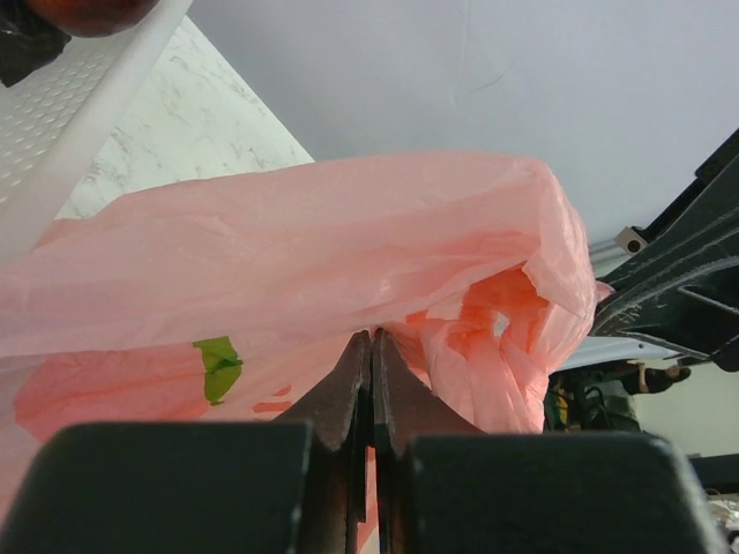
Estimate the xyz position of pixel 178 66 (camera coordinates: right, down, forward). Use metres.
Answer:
(-0.190, -0.205, 0.432)

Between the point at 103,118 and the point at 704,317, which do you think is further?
the point at 103,118

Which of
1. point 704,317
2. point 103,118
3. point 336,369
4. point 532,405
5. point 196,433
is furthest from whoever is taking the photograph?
point 103,118

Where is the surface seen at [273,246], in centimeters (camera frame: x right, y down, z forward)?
(-3.3, -1.0, 14.7)

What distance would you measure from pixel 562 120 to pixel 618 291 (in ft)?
1.717

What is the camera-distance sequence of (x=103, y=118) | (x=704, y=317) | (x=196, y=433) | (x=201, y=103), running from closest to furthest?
(x=196, y=433)
(x=704, y=317)
(x=103, y=118)
(x=201, y=103)

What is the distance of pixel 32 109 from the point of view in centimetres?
24.3

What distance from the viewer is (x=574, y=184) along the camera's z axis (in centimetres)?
68.8

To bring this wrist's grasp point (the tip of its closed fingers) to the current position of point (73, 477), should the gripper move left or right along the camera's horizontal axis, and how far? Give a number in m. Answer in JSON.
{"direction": "left", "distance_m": 0.019}

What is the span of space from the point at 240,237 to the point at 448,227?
6.8 centimetres

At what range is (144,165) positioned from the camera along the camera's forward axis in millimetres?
361

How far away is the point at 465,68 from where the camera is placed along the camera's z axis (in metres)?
0.564

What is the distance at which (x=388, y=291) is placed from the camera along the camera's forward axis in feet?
0.448

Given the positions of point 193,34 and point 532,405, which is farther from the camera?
point 193,34

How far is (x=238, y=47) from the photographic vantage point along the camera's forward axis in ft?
1.788

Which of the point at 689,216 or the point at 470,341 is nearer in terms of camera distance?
the point at 470,341

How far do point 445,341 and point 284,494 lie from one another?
4.27 inches

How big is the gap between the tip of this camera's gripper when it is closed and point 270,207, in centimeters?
5.4

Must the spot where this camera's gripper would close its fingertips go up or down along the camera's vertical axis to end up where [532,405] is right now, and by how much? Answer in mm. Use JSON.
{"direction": "down", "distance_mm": 19}

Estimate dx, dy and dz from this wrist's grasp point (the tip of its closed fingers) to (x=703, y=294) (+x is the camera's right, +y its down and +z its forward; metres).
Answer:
(0.127, -0.012, 0.022)

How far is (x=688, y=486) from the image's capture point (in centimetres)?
3.1

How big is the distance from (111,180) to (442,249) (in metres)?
0.295

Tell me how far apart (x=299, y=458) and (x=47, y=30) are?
326 mm

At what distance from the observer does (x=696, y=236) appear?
156mm

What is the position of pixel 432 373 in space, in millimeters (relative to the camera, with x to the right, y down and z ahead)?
(16, 27, 131)

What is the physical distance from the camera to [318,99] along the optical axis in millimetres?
607

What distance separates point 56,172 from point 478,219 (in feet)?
0.581
